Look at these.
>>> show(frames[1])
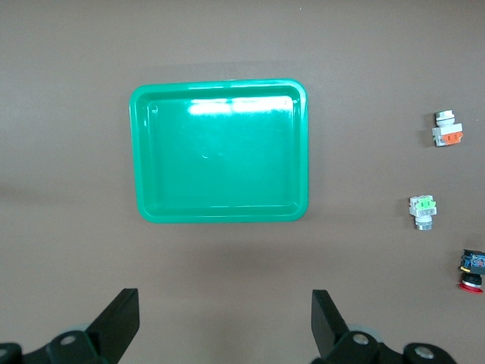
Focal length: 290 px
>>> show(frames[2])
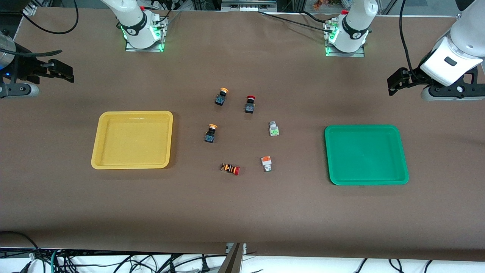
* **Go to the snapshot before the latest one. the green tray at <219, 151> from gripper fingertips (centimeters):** 43.3
